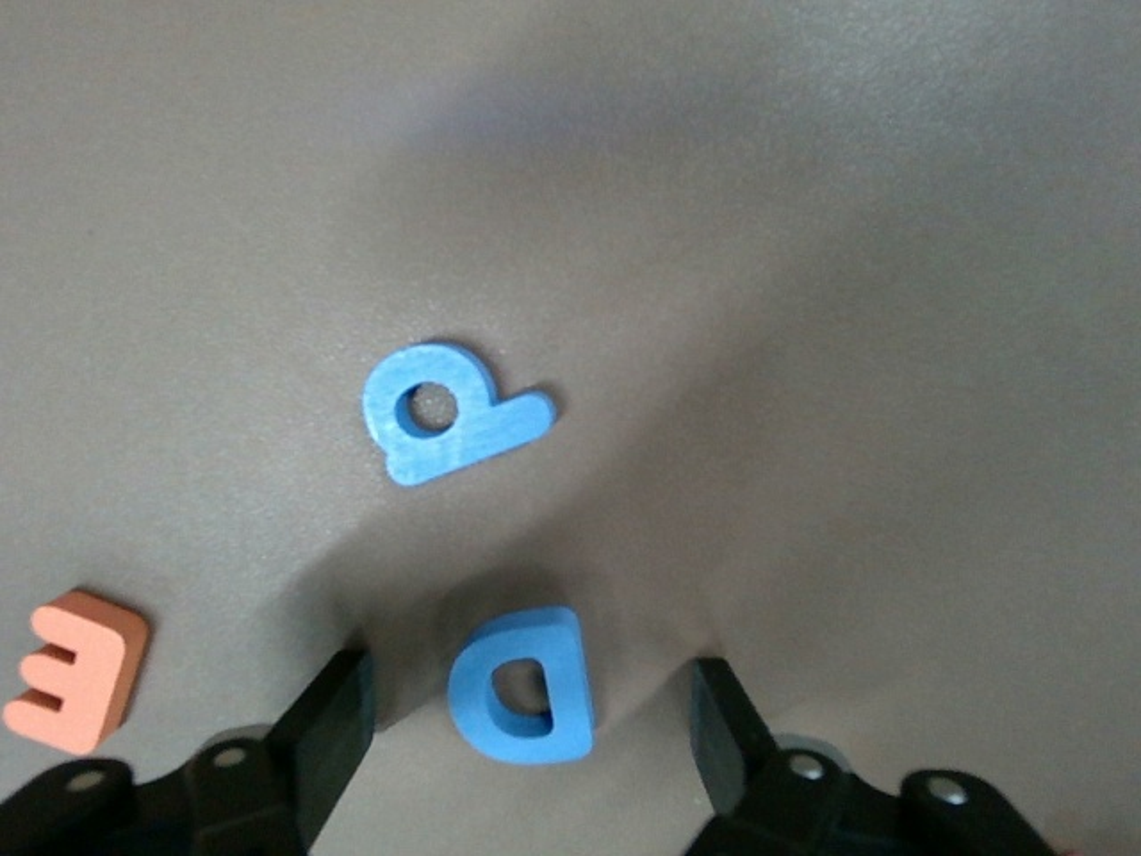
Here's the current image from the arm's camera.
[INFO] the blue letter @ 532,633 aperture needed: 29 mm
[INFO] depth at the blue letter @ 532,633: 138 mm
